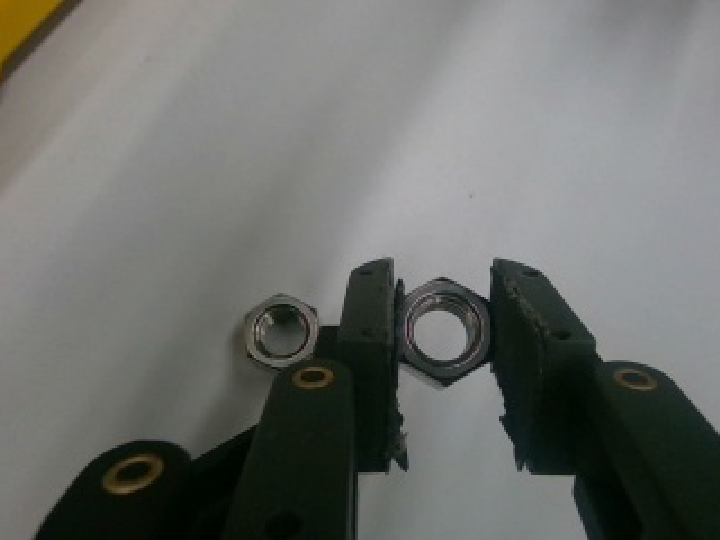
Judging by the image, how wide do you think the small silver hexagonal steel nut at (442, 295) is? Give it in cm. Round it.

2

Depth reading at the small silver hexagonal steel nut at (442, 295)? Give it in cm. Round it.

9

